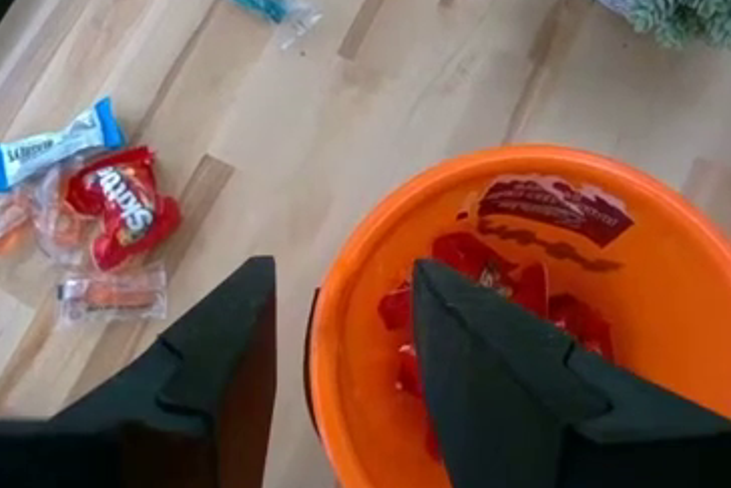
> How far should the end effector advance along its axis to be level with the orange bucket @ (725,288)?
4 in
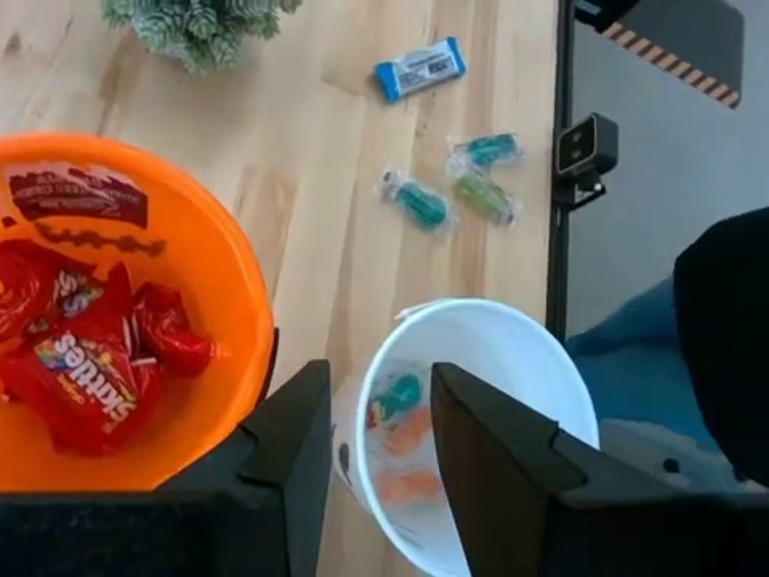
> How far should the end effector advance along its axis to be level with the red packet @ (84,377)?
6 in
